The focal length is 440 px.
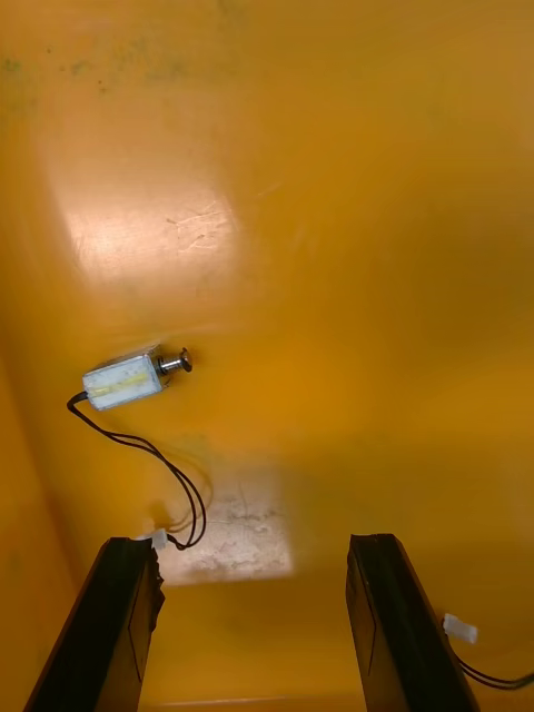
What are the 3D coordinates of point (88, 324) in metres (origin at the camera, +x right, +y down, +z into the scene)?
(-0.047, -0.006, 0.123)

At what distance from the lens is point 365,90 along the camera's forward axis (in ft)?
0.34

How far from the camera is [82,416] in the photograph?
0.13m

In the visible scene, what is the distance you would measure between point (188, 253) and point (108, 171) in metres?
0.03

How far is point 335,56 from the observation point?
10.3 cm

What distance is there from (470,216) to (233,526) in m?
0.11

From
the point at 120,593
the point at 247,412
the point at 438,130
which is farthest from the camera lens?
the point at 247,412

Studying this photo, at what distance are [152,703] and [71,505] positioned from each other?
84 millimetres

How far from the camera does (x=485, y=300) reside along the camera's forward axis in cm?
11.4

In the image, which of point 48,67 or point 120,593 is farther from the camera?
point 48,67

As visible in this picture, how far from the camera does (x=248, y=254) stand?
0.380 ft

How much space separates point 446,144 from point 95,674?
13.0 cm

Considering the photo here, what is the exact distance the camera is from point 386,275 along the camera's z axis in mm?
114

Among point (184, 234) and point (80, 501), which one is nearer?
point (184, 234)

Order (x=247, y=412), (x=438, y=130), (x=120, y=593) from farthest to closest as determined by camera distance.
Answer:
(x=247, y=412) > (x=438, y=130) > (x=120, y=593)

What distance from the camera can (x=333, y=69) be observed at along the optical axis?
0.10m

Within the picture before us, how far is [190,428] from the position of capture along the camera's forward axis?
0.13 meters

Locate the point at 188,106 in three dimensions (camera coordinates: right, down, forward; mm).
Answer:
(-17, -60, 108)

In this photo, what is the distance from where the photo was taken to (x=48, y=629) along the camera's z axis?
0.431ft

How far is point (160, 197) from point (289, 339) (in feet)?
0.17

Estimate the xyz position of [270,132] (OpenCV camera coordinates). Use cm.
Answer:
(0.4, -5.3, 10.8)

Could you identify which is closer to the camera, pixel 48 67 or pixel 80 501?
pixel 48 67

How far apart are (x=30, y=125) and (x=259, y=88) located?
6.0 cm
